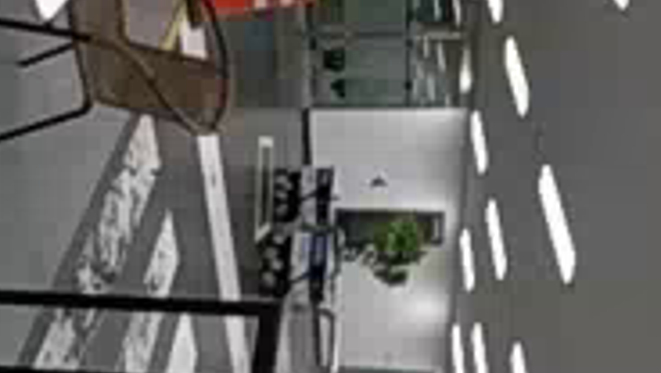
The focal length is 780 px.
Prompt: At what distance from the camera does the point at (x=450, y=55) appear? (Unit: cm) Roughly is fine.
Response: 1009

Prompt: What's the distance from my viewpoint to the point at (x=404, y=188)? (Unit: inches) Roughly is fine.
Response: 393

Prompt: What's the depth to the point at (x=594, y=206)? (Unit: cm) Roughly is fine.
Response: 592

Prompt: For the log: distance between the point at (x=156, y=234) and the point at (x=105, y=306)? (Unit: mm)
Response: 2217

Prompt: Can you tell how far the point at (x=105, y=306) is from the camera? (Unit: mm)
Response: 1984

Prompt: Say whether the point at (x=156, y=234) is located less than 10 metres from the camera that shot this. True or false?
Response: True

